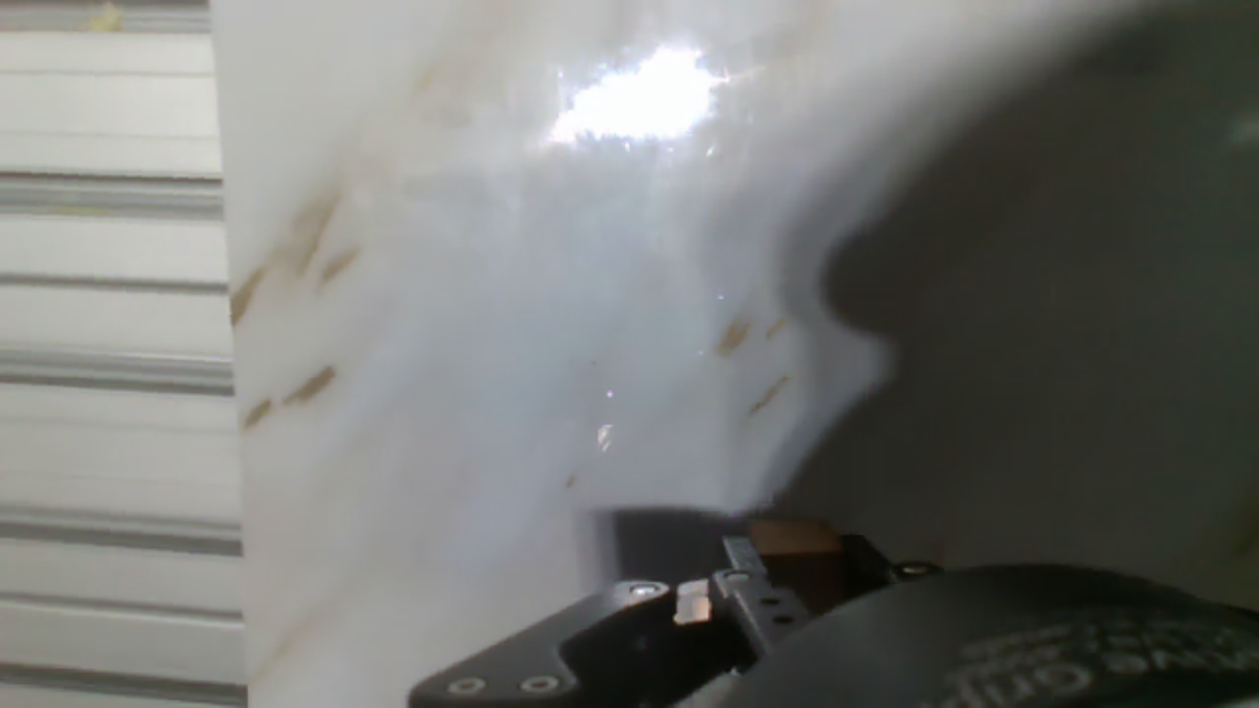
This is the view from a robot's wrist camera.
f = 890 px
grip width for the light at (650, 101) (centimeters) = 1.6
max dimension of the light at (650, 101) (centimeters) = 3.6
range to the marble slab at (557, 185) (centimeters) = 21.2
